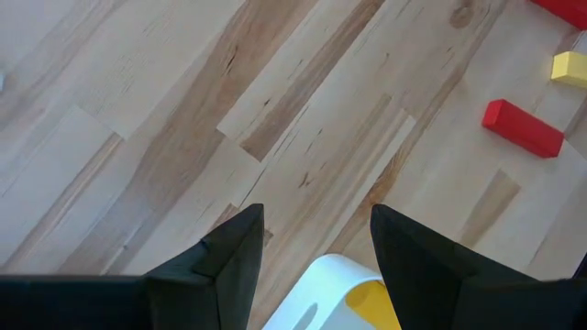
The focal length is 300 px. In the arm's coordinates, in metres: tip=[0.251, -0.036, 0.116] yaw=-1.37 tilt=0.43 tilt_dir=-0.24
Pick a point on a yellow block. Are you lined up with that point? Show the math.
Yellow block: pixel (570, 64)
Where the gripper would land: (276, 196)
Gap right in the image ≈ 0.278 m
Gap up in the image ≈ 0.124 m
Image right, in the arm's axes = (cos(yaw), sin(yaw)) = (cos(-1.37), sin(-1.37)) = (0.199, -0.980)
Image up, in the arm's axes = (-sin(yaw), cos(yaw)) = (0.980, 0.199)
Move = gap right × image right + gap up × image up = 0.278 × (0.199, -0.980) + 0.124 × (0.980, 0.199) = (0.177, -0.248) m
Goal = tip + move = (0.251, -0.036) + (0.177, -0.248) = (0.428, -0.284) m
Distance to move = √(0.177² + (-0.248)²) = 0.305 m
Lined up (within 0.02 m)? 0.305 ≥ 0.02, so no
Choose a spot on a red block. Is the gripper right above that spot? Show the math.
Red block: pixel (508, 120)
Where the gripper would land: (276, 196)
Gap right in the image ≈ 0.209 m
Gap up in the image ≈ 0.067 m
Image right, in the arm's axes = (cos(yaw), sin(yaw)) = (cos(-1.37), sin(-1.37)) = (0.199, -0.980)
Image up, in the arm's axes = (-sin(yaw), cos(yaw)) = (0.980, 0.199)
Move = gap right × image right + gap up × image up = 0.209 × (0.199, -0.980) + 0.067 × (0.980, 0.199) = (0.107, -0.191) m
Goal = tip + move = (0.251, -0.036) + (0.107, -0.191) = (0.358, -0.227) m
Distance to move = √(0.107² + (-0.191)²) = 0.219 m
Lined up (within 0.02 m)? 0.219 ≥ 0.02, so no
